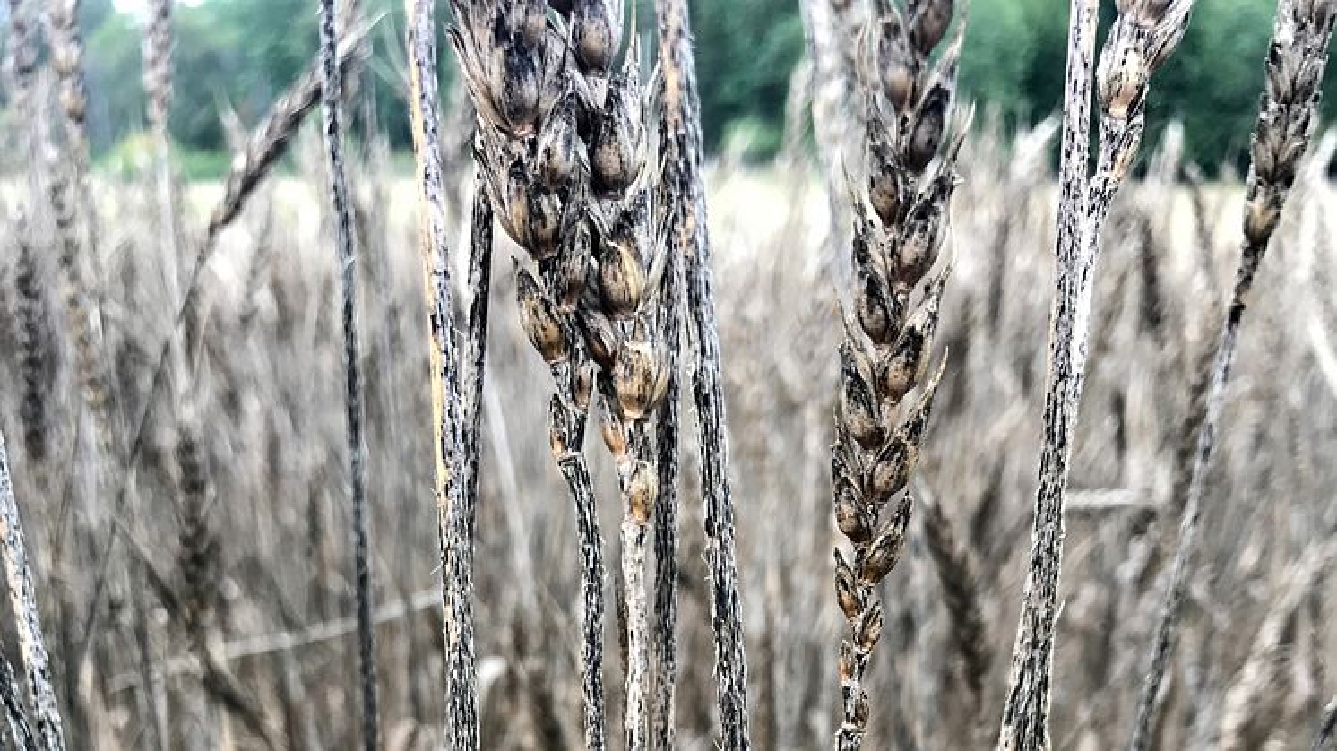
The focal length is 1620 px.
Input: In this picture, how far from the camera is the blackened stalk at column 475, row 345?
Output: 0.14 metres
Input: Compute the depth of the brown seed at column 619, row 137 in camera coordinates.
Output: 0.12 metres
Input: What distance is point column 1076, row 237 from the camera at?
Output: 0.13 metres
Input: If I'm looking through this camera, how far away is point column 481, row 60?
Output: 0.12 metres
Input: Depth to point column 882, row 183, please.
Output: 0.12 metres
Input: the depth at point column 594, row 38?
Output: 0.12 metres
